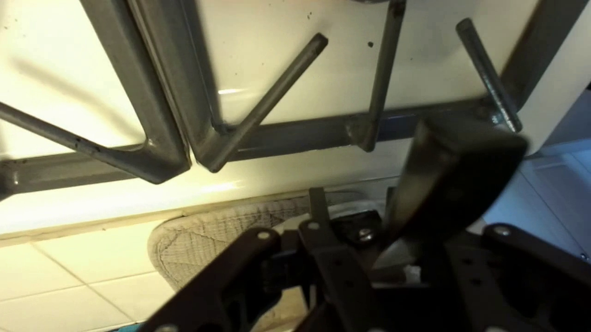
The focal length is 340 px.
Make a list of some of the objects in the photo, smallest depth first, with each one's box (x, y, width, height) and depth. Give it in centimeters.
1. gray metal stove grate: [0, 0, 588, 199], 16.4 cm
2. white gas stove: [0, 0, 591, 233], 19.5 cm

